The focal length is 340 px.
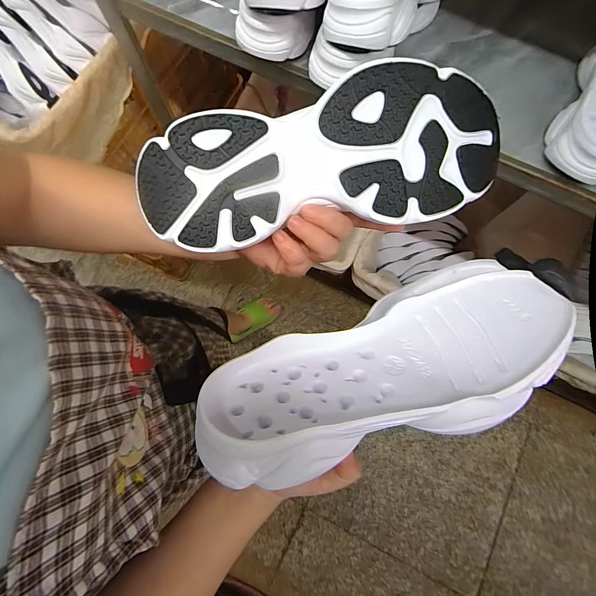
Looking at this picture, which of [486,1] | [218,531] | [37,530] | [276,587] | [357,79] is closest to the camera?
[37,530]

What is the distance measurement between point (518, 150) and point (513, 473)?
1.189 m

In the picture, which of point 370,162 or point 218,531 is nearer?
point 370,162

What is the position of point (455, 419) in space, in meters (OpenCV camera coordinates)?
(0.100, 0.077, 0.213)

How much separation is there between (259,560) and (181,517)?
1.046 metres

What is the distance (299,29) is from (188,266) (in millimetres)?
1082

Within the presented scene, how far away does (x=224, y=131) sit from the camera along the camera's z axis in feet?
0.773

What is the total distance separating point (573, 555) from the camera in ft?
3.505

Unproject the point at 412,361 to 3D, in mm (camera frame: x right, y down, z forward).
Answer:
(86, 47, 252)

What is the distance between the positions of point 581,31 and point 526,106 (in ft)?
0.476

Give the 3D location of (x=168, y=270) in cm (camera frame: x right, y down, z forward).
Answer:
(-52.3, -11.0, 136.0)

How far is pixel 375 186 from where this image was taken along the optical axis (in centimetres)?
24.7

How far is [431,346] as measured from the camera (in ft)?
0.855

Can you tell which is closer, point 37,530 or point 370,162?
point 37,530

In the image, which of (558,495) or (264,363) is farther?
(558,495)

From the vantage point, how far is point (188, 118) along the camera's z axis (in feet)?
0.764

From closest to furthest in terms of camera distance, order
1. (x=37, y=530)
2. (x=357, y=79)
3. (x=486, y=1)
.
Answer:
(x=37, y=530), (x=357, y=79), (x=486, y=1)

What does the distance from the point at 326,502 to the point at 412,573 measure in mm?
334

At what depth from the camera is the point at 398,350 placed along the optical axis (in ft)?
0.848

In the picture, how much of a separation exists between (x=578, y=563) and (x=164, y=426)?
1435 millimetres

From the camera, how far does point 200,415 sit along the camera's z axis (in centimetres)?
21.6

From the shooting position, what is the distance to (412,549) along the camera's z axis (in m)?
1.112

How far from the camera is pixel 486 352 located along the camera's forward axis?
24.9 cm
